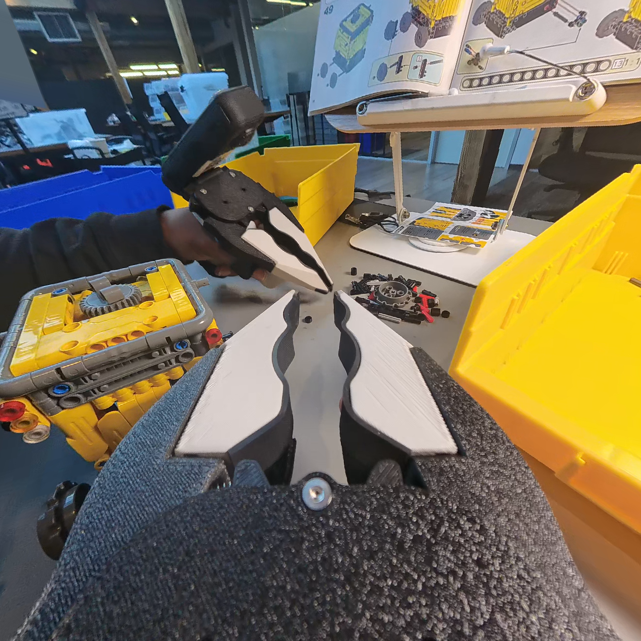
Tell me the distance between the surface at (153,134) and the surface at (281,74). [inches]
~107.4 inches
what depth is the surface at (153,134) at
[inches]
About 145.1 inches from the camera.
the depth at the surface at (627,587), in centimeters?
Somewhere near 12.1 centimeters.
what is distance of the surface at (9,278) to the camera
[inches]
The depth is 9.8 inches.
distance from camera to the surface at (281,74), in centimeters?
It's roughly 484.6 centimeters from the lens.
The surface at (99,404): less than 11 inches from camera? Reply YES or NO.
YES
